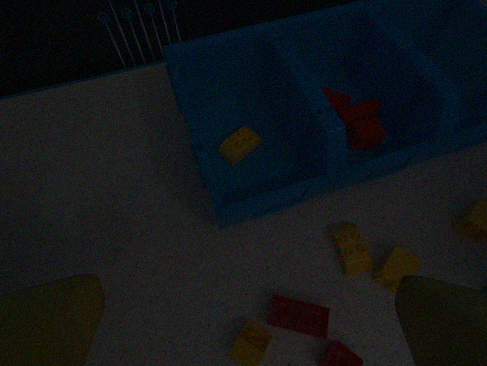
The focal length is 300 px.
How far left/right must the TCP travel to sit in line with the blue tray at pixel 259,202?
0.013 metres to the right.
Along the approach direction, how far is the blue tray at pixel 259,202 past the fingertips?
0.228 metres.
